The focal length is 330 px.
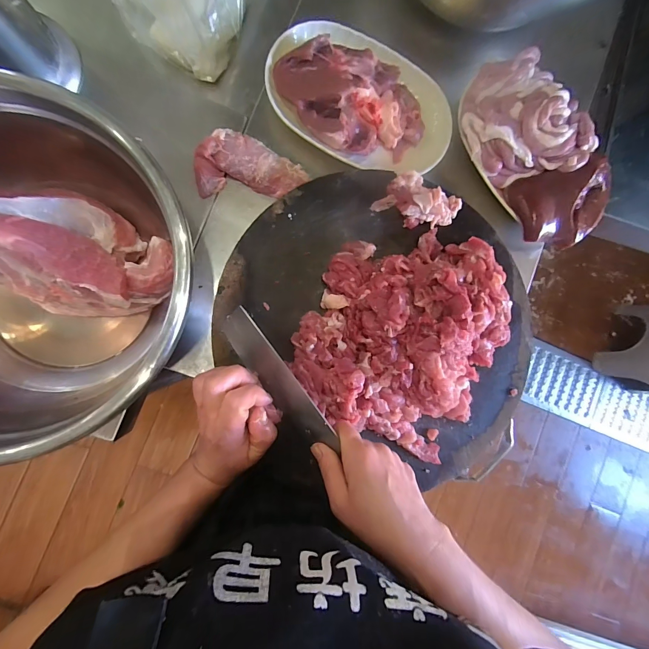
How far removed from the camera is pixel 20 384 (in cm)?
32.5

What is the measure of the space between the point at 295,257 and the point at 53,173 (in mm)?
277

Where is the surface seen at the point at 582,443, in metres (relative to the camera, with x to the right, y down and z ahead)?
(1.009, 0.465, 1.295)

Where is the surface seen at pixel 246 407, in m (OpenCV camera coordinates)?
(-0.067, 0.071, 0.284)

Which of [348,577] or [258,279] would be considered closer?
[348,577]

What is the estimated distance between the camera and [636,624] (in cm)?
128.0

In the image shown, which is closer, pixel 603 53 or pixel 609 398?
pixel 603 53

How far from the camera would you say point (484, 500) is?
1208mm

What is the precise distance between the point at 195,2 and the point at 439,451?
1.765ft

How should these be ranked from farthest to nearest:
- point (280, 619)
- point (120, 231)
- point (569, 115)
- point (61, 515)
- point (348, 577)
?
point (61, 515) → point (569, 115) → point (120, 231) → point (348, 577) → point (280, 619)

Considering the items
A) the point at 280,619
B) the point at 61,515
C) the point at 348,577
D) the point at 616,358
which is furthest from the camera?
the point at 616,358

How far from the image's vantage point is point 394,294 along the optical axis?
31.0cm

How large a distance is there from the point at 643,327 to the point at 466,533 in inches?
37.58

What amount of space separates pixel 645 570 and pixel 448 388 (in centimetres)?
179.5

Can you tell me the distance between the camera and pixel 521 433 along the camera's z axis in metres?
1.25

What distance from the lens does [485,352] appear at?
1.111 feet

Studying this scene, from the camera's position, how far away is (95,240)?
30.1 cm

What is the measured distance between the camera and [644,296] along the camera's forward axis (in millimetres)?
1309

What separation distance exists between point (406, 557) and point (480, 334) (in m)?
0.21

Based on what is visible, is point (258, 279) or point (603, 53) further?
point (603, 53)

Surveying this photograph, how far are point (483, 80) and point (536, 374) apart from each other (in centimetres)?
114.8

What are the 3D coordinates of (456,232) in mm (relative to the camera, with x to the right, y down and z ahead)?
(147, -102, 368)

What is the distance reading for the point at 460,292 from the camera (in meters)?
0.30
